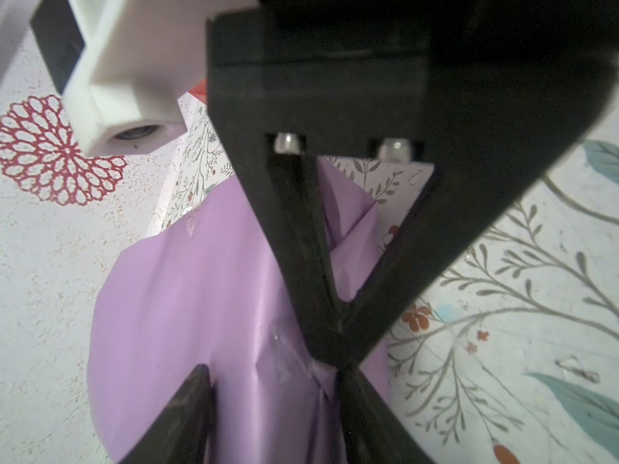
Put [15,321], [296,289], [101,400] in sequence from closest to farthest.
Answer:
1. [296,289]
2. [101,400]
3. [15,321]

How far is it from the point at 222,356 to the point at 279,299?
0.031 meters

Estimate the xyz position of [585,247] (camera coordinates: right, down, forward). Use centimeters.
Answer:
(9.3, 0.5, 10.1)

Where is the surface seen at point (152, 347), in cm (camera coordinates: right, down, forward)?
(-8.6, 5.9, 13.3)

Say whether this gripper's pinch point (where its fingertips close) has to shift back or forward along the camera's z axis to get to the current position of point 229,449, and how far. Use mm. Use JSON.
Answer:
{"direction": "back", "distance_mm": 20}

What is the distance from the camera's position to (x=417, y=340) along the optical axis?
0.125m

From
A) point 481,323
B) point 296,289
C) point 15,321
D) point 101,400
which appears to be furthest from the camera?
point 15,321

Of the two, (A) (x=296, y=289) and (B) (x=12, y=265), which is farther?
(B) (x=12, y=265)

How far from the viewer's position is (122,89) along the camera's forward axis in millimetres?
70

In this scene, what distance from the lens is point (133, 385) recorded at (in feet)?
0.440

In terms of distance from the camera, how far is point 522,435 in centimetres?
9.7

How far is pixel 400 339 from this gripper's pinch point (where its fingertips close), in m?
0.065

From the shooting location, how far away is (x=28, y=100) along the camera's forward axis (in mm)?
354

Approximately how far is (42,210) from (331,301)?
510 mm

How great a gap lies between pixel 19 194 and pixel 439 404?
55.1 centimetres

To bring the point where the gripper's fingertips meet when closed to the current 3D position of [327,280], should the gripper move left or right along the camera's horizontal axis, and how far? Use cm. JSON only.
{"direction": "right", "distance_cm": 1.7}

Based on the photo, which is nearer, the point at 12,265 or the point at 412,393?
the point at 412,393

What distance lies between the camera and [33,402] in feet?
1.109

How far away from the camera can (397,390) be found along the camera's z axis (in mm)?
124

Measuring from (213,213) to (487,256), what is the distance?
123 mm

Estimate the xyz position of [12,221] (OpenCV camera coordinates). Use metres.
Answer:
(-0.438, -0.015, 0.333)

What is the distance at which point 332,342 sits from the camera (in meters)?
0.080

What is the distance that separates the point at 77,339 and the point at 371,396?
0.509m

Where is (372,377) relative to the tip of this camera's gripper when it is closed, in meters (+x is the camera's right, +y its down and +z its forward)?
(0.037, 0.006, 0.017)

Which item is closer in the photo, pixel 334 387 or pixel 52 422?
pixel 334 387

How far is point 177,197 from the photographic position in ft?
1.408

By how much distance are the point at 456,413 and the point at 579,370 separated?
41 mm
